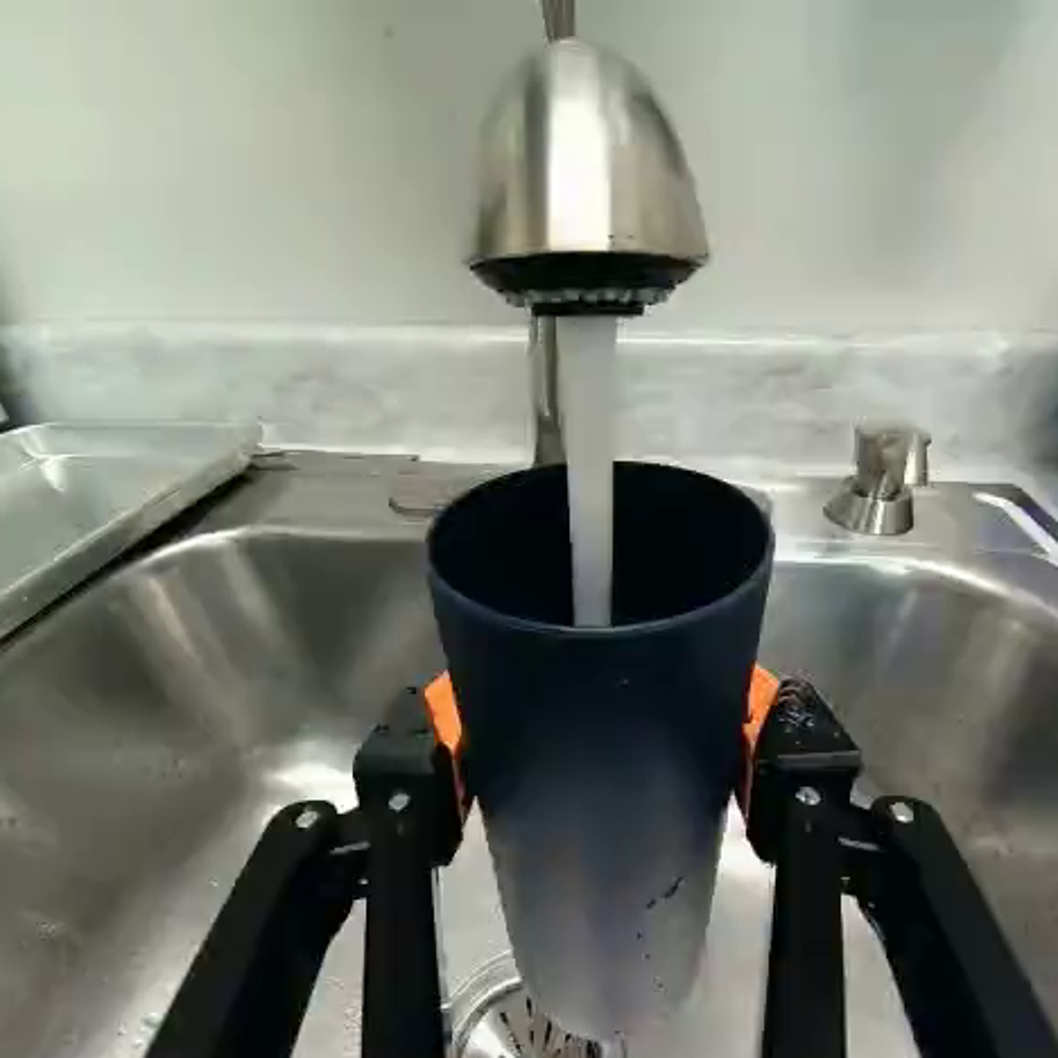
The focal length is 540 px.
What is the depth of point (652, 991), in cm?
15.3
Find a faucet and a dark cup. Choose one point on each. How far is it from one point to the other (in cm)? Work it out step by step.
Faucet: pixel (591, 224), depth ≈ 9.7 cm
Dark cup: pixel (602, 733), depth ≈ 9.9 cm
Gap in the image plane ≈ 9.2 cm
Depth gap = 9.9 - 9.7 = 0.2 cm
Total distance = √(gap in the image plane² + depth gap²) = √(9.2² + 0.2²) = 9.2 cm
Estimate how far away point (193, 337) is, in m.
0.424
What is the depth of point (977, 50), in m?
0.296
